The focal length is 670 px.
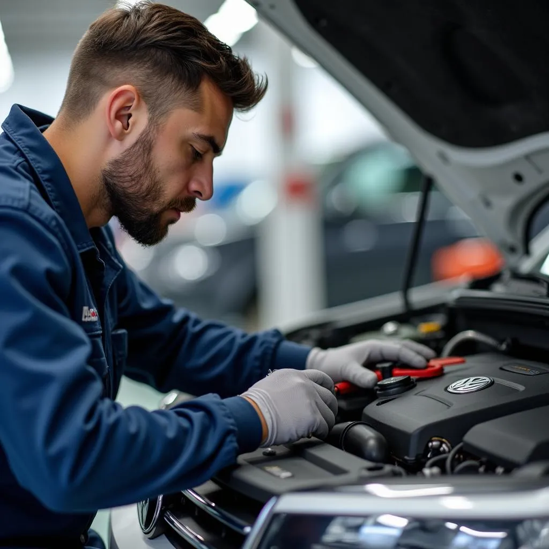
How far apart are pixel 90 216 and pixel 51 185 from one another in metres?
0.15

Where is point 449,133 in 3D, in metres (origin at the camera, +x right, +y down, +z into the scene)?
(0.43, -0.34, 1.62)

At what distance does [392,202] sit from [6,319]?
3946 millimetres

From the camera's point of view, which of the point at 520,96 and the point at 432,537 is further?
the point at 520,96

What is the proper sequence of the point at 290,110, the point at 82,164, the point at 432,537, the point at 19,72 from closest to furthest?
the point at 432,537 < the point at 82,164 < the point at 290,110 < the point at 19,72

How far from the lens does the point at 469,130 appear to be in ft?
5.22

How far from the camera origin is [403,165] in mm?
4742

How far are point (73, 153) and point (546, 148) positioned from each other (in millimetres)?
1008

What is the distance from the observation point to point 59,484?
829 millimetres

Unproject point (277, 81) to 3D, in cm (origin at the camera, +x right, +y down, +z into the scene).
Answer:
(2, -115, 396)

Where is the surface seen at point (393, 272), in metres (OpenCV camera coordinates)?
(0.80, -0.02, 4.45)

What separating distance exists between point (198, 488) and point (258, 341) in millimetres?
457

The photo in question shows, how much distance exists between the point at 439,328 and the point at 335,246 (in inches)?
113

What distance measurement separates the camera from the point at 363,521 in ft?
2.53

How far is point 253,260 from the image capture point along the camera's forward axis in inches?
175

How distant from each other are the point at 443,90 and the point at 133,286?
2.73ft

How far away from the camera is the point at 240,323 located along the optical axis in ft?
14.7

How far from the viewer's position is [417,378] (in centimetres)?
123

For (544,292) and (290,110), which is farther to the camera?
(290,110)

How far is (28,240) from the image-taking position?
918 millimetres

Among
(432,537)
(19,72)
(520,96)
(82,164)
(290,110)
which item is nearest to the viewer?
(432,537)

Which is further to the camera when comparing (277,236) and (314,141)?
(314,141)

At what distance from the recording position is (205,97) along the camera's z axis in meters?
1.13
